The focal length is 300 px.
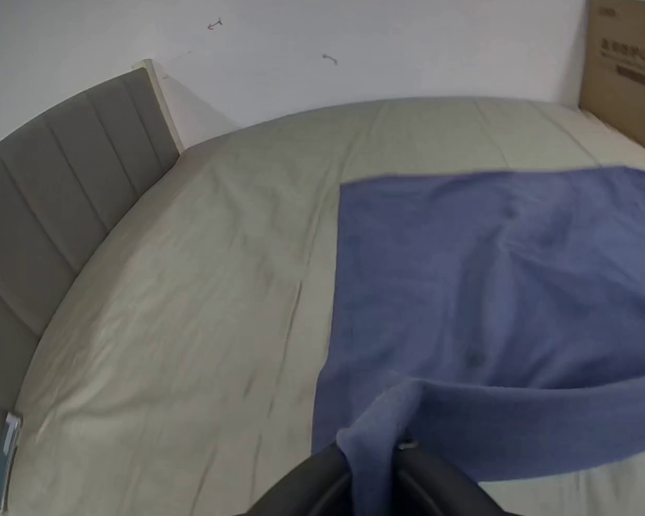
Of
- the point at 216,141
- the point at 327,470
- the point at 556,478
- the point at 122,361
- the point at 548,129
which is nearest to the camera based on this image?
the point at 327,470

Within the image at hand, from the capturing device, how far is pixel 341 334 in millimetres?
245

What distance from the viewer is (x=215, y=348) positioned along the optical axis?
0.267 meters

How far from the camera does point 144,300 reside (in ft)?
1.175

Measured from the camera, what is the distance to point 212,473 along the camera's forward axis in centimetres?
17.5

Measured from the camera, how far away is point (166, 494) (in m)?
0.165

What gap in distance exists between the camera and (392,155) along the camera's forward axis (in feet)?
1.645

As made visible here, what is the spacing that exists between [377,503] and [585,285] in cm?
27.3

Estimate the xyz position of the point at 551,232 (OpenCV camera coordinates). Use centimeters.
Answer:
(25.2, -3.8, 26.6)

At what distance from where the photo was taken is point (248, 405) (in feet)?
0.702

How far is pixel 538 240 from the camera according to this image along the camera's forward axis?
261 millimetres

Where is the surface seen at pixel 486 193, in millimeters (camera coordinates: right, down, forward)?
(218, -95, 357)

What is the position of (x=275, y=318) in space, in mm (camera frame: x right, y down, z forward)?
(-45, 56, 276)

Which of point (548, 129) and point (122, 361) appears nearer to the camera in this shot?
point (122, 361)

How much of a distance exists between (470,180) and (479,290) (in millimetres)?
222

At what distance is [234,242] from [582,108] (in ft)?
4.138

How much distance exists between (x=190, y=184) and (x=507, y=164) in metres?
0.647

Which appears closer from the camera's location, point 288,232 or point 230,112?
point 288,232

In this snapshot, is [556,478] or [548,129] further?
[548,129]

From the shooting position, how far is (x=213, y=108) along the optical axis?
0.938 m

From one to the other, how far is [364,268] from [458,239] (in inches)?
4.27

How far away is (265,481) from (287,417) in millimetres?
51

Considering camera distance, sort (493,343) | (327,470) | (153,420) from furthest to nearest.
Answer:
1. (153,420)
2. (493,343)
3. (327,470)
